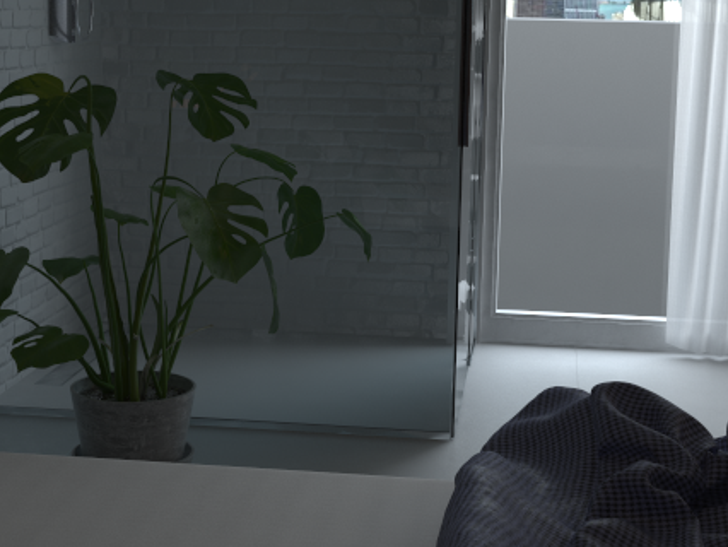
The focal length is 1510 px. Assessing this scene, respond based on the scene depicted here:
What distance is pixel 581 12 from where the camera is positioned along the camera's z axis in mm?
5258

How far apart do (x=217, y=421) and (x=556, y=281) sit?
1594 millimetres

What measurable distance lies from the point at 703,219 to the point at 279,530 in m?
3.24

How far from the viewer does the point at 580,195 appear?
212 inches

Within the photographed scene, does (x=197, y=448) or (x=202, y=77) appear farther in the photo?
(x=197, y=448)

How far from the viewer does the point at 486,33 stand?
17.2 feet

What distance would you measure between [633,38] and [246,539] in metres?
3.39

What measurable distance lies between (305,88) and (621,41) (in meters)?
1.56

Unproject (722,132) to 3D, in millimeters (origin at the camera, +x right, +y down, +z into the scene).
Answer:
(1224, -483, 5155)

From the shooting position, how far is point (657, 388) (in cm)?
489

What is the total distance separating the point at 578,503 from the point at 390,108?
2.13 metres

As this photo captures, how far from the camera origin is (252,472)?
8.54 ft

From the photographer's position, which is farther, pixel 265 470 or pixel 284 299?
pixel 284 299

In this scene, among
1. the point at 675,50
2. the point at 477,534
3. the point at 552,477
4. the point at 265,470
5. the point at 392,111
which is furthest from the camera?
the point at 675,50

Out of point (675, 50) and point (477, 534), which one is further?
point (675, 50)

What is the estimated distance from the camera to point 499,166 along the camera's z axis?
17.5ft

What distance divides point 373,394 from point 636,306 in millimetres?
1489

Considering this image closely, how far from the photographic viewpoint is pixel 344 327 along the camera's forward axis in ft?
14.0

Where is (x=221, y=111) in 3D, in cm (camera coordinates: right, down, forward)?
(-40, -45, 421)

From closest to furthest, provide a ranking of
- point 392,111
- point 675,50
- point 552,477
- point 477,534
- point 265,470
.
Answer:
point 477,534
point 552,477
point 265,470
point 392,111
point 675,50

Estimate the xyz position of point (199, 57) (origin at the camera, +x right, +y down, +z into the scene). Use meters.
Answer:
(-0.46, -0.60, 4.19)

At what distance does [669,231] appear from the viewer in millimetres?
5363

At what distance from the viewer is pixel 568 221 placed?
5.40 m
